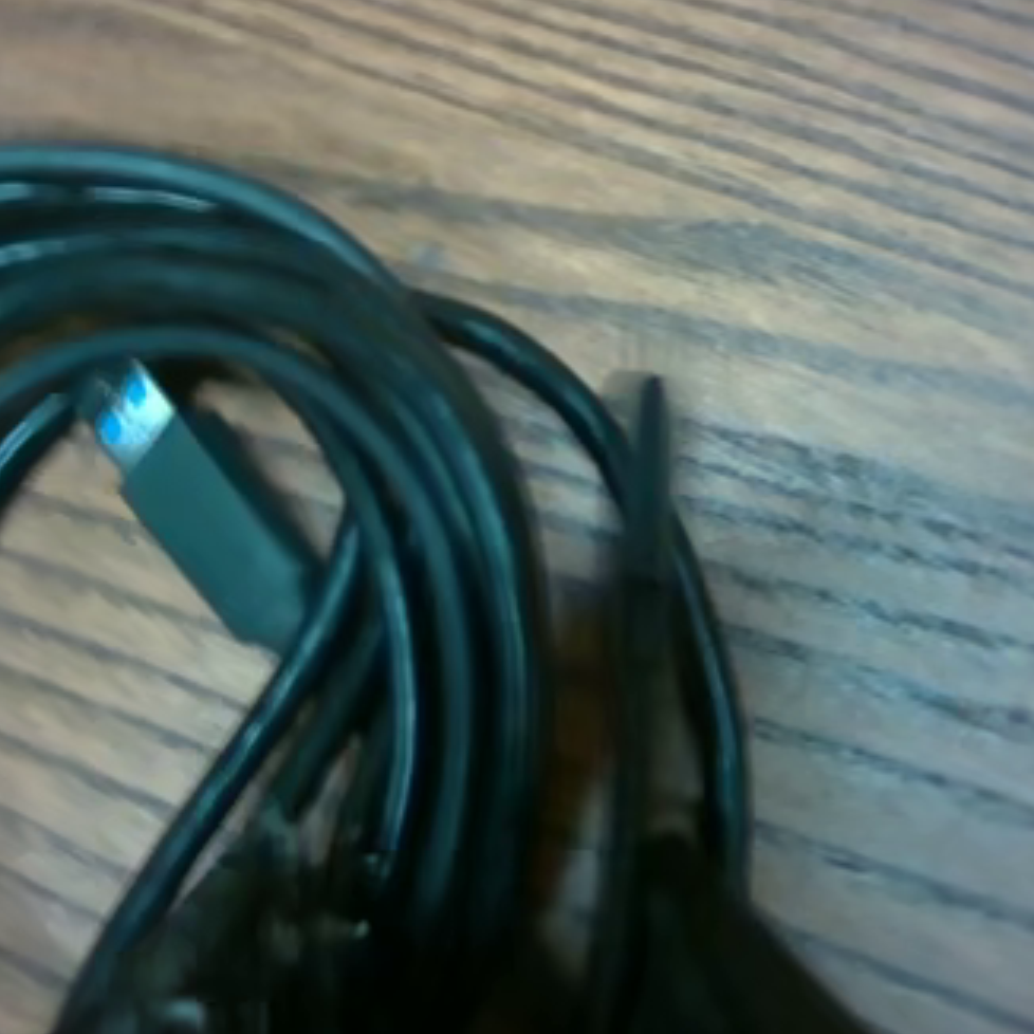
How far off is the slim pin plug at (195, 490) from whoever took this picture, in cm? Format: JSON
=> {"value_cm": 12.3}
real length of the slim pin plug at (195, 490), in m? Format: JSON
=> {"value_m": 0.039}
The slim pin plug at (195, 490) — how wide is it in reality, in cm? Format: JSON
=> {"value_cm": 1.4}
